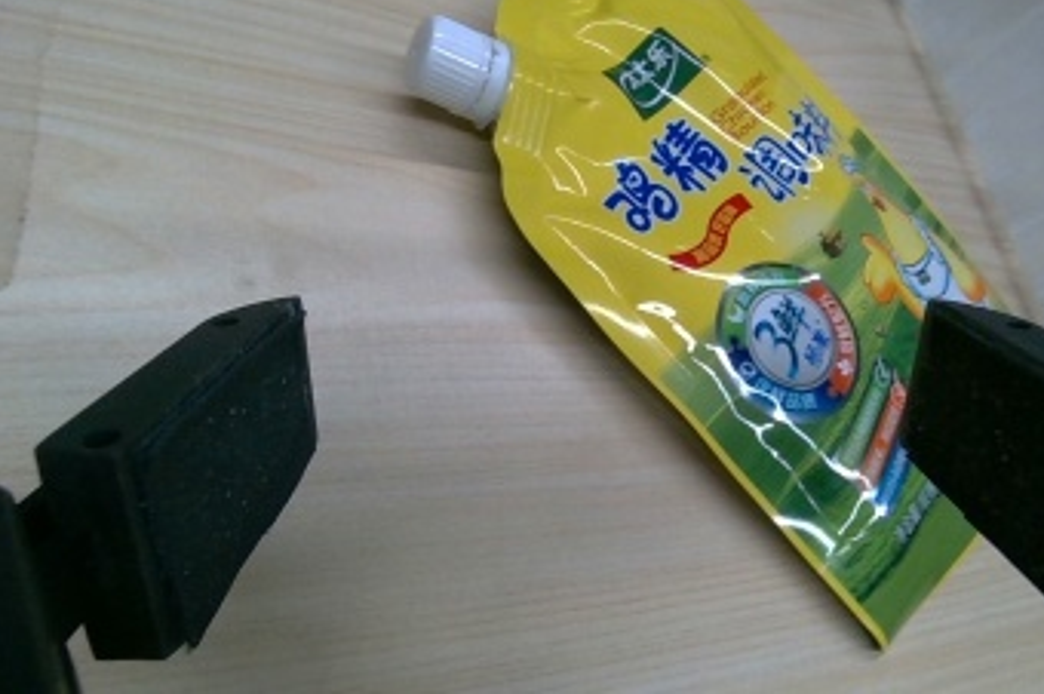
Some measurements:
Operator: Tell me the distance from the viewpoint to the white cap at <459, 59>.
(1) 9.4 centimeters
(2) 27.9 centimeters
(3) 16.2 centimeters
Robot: (3) 16.2 centimeters
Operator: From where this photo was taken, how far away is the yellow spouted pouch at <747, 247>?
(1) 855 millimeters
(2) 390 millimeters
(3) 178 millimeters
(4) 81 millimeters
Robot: (3) 178 millimeters
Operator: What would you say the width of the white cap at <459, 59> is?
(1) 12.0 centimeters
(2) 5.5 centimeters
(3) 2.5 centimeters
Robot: (3) 2.5 centimeters
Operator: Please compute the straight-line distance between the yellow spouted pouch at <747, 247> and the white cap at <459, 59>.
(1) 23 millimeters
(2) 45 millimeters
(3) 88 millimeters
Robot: (3) 88 millimeters
